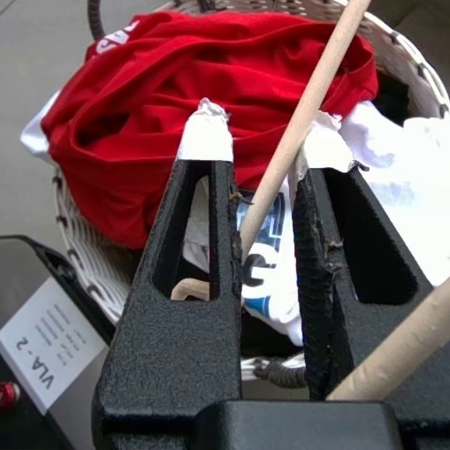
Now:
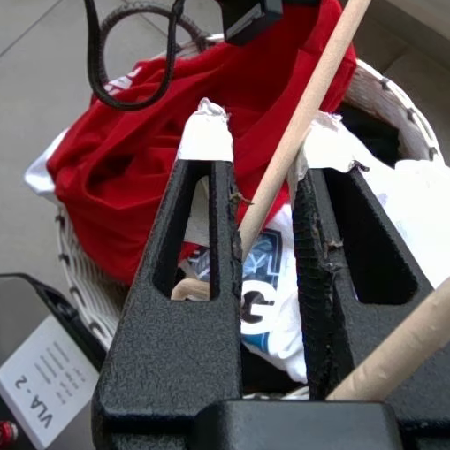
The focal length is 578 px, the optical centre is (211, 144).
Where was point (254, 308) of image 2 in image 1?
[255, 272]
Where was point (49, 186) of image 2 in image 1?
[44, 146]
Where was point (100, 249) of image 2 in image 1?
[96, 210]
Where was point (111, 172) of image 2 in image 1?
[106, 131]
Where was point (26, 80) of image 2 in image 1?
[26, 39]
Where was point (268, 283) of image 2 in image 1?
[270, 245]
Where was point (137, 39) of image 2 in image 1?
out of view
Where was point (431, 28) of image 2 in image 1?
out of view
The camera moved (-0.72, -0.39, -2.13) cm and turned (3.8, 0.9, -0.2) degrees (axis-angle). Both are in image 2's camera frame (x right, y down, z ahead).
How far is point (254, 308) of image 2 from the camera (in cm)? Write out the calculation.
Same point in image 1: (255, 272)
Lens distortion: small
Without the rotation = (255, 272) rotated by (-3.8, -0.9, 0.2) degrees = (246, 313)
Parallax in x = 246 - 254 = -8 px, too small to triangulate
Depth by eye: about 47.4 cm
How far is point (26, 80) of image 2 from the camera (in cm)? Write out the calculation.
Same point in image 1: (26, 39)
Lens distortion: small
Without the rotation = (26, 39) rotated by (-3.8, -0.9, 0.2) degrees = (18, 77)
Parallax in x = 18 - 26 = -8 px, too small to triangulate
Depth by eye: about 112.3 cm
